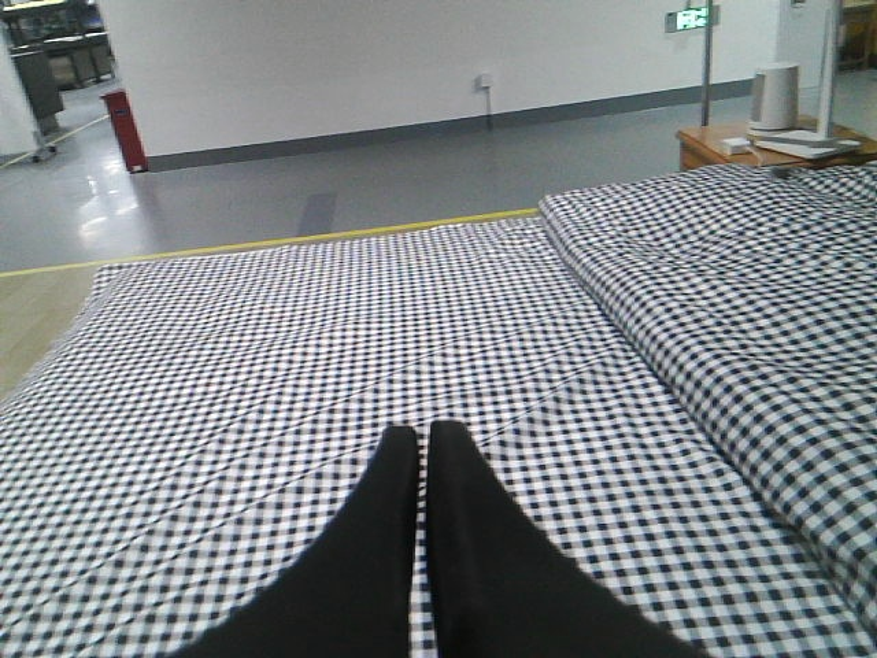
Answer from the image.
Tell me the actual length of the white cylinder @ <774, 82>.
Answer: 0.18 metres
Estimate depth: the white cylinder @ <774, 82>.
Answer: 1.87 metres
